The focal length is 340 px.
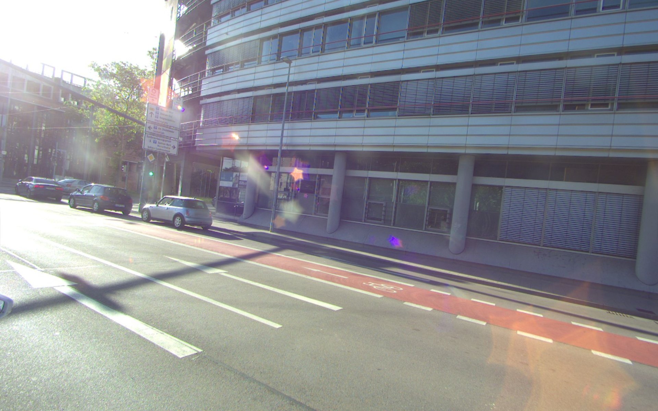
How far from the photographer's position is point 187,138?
2658 cm

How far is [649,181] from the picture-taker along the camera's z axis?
11.2m

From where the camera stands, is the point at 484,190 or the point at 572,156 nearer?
the point at 572,156

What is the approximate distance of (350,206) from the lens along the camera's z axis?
56.9 feet

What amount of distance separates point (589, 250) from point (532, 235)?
1.86 m

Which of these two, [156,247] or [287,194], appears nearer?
[156,247]

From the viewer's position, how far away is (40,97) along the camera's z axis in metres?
58.9

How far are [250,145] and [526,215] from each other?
14322 millimetres

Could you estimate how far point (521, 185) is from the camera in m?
13.3

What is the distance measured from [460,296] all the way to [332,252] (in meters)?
6.23

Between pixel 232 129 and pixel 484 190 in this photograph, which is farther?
pixel 232 129

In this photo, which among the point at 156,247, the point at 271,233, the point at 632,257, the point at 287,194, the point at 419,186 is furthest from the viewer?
the point at 287,194

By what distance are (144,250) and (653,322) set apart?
12725 mm

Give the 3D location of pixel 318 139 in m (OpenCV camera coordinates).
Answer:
(-0.58, -3.60, 16.83)

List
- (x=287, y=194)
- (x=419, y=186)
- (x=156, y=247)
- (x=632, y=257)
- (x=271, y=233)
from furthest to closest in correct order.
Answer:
(x=287, y=194)
(x=271, y=233)
(x=419, y=186)
(x=632, y=257)
(x=156, y=247)

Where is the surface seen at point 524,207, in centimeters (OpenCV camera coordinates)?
(762, -26, 1326)

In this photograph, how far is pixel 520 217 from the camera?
1334 centimetres

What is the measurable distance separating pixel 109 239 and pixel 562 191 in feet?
50.6

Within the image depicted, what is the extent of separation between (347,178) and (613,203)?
35.5 feet

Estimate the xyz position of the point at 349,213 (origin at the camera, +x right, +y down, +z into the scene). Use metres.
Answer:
(0.98, -0.04, 17.34)

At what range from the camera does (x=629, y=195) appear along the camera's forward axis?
38.8ft

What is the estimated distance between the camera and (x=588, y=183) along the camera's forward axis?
1231 cm

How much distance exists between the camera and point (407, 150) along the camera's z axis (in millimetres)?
14576
